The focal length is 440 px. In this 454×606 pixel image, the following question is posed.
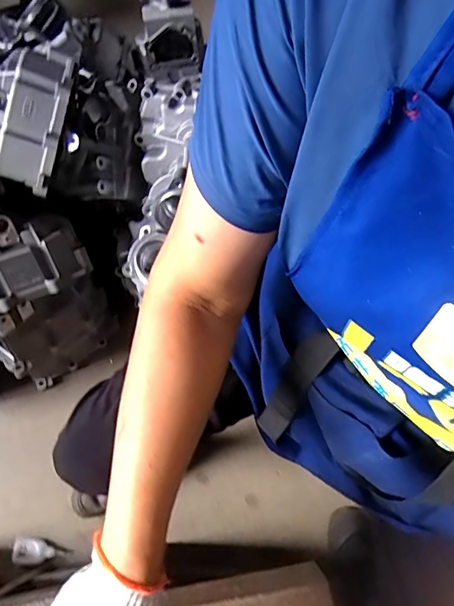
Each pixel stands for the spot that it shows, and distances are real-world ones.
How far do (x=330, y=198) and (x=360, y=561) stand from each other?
0.611 m

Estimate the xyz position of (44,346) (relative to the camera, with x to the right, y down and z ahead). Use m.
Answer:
(-0.343, 0.081, 0.831)

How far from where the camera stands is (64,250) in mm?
734

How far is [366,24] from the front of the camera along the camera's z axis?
0.174m

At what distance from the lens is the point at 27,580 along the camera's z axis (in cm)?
75.7

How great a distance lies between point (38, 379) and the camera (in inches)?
37.56

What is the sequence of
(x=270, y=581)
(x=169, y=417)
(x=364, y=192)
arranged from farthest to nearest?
(x=270, y=581), (x=169, y=417), (x=364, y=192)

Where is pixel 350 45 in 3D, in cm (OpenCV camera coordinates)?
(5.3, -10.9, 18.1)

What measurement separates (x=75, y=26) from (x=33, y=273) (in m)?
0.621

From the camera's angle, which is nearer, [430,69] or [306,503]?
[430,69]

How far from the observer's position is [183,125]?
69.7cm

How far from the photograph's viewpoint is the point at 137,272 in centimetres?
73.7

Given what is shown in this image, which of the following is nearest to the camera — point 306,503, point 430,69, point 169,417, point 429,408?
point 430,69

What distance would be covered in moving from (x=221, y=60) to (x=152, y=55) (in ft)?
3.048

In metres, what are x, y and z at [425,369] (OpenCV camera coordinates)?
(0.117, 0.039, 0.256)

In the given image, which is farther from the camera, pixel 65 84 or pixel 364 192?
pixel 65 84

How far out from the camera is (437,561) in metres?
0.568

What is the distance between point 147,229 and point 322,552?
709 millimetres

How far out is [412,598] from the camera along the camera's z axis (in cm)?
55.8

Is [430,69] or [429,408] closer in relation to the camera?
[430,69]

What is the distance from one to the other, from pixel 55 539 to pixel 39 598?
284 millimetres

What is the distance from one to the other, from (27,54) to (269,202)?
616 mm

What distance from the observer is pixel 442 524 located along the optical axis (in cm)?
42.6
